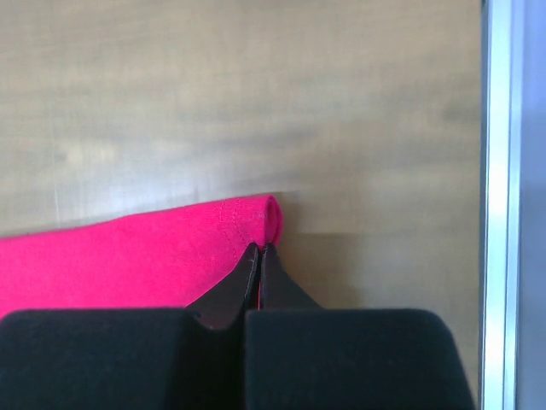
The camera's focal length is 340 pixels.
depth to the metal rail @ (x=499, y=206): 15.1 centimeters
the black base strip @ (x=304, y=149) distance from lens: not visible
sensor-to-point at (x=149, y=98) distance: 17.0 centimeters
point-to-point distance the point at (x=279, y=159)–the point at (x=348, y=184): 3.5 centimeters
